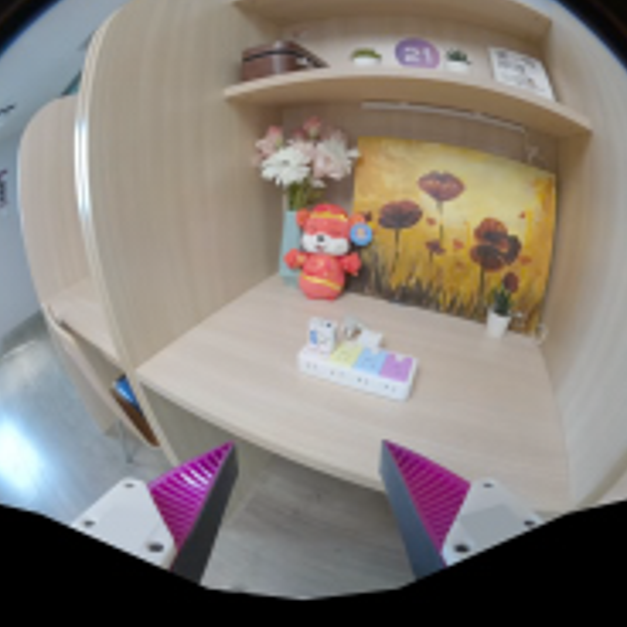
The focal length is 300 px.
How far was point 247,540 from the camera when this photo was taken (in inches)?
31.31

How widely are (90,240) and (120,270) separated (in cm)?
8.0

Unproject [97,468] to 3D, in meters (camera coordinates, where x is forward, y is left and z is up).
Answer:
(0.957, 1.006, -0.708)

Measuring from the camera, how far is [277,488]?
3.286 feet

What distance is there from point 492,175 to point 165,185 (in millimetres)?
676

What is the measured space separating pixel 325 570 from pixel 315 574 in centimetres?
3.6

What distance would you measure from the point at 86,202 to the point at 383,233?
617 millimetres

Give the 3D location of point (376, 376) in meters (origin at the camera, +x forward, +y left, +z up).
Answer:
(0.424, -0.093, -0.091)

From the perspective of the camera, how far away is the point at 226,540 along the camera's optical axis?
0.787m

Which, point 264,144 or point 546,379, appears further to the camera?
point 264,144

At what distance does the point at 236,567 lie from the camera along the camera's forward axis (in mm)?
692

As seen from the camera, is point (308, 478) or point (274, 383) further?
point (308, 478)

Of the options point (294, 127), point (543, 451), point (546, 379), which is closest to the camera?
point (543, 451)

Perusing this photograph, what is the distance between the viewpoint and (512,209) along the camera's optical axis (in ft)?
1.718

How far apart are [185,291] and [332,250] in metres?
0.333

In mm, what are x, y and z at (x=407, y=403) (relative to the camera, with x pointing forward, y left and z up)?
(419, -142, -134)

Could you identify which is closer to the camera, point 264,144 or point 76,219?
point 264,144

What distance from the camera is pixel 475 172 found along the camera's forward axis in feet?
1.772

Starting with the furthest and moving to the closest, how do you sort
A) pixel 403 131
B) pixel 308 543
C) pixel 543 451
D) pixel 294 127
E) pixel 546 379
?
1. pixel 308 543
2. pixel 294 127
3. pixel 403 131
4. pixel 546 379
5. pixel 543 451

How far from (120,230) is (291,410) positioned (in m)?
0.398

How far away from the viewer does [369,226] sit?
27.07 inches

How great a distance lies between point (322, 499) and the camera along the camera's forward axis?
0.961 metres

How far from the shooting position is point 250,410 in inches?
16.10
